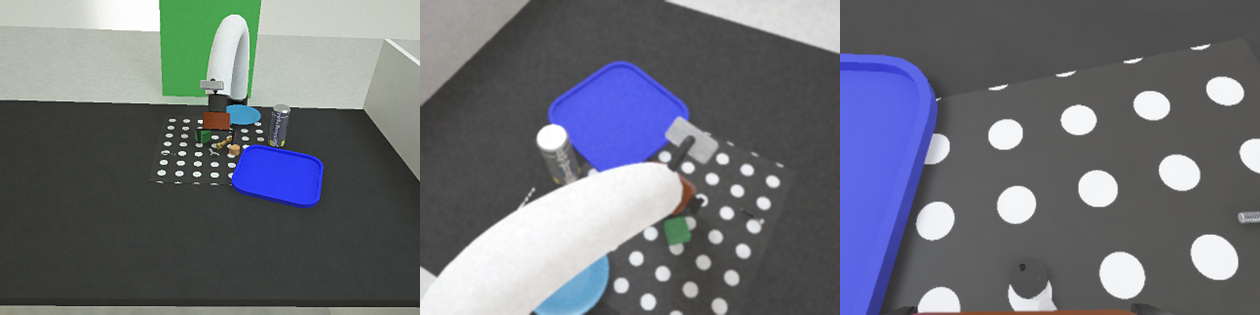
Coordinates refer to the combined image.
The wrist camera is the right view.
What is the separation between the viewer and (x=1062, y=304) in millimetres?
192

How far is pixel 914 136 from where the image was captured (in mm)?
226

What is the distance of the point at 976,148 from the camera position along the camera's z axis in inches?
9.27

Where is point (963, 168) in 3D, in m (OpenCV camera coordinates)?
(-0.058, 0.007, 0.230)

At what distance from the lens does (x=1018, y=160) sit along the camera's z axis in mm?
230

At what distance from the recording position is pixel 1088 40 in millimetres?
276

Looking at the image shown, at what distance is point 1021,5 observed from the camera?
0.30 m

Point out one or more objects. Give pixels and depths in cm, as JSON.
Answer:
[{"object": "key", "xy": [1031, 283], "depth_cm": 19.4}]

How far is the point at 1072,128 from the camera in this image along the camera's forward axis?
0.783 feet

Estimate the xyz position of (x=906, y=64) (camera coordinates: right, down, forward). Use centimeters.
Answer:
(-10.9, -7.0, 25.4)

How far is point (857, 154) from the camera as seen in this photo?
235mm
